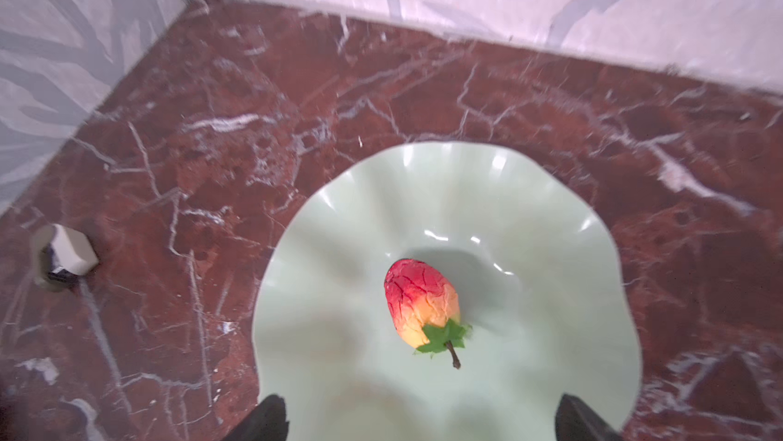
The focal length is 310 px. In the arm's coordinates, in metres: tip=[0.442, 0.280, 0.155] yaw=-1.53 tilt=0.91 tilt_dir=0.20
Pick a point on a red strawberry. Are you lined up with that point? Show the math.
Red strawberry: pixel (423, 304)
Going straight down, the gripper lands at: (453, 395)
Offset right in the picture ≈ -0.013 m
Offset up in the picture ≈ 0.051 m
Picture right, in the arm's axes = (cos(yaw), sin(yaw)) = (cos(-1.53), sin(-1.53)) = (0.041, -0.999)
Picture up, in the arm's axes = (-sin(yaw), cos(yaw)) = (0.999, 0.041)
Move = offset right × picture right + offset up × picture up = -0.013 × (0.041, -0.999) + 0.051 × (0.999, 0.041) = (0.050, 0.015) m
Goal = tip + move = (0.442, 0.280) + (0.050, 0.015) = (0.492, 0.295) m
Length of the move = √(0.050² + 0.015²) = 0.052 m
Lined up (within 0.02 m)? 0.052 ≥ 0.02, so no
